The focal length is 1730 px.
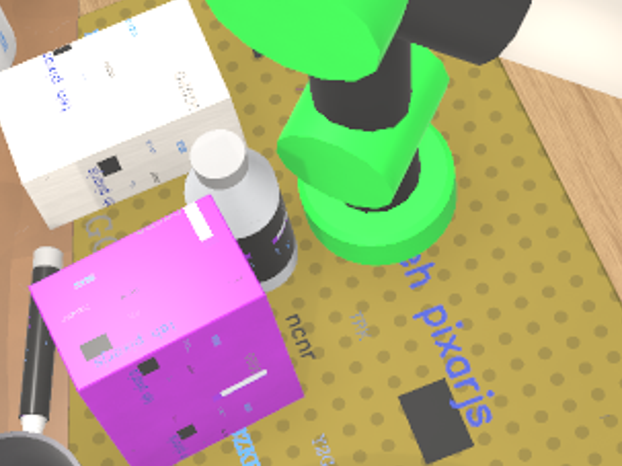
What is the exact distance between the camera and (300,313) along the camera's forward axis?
102.2 centimetres

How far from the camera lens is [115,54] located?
1039mm

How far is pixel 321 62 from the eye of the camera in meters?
0.630

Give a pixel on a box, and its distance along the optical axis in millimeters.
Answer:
(169, 337), 864 millimeters

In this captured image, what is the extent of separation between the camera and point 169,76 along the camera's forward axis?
3.370ft

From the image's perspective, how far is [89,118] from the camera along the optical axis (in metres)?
1.022

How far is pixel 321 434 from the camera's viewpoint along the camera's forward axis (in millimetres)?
988

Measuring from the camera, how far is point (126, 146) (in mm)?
1019

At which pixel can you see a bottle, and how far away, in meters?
(245, 204), 0.945 meters
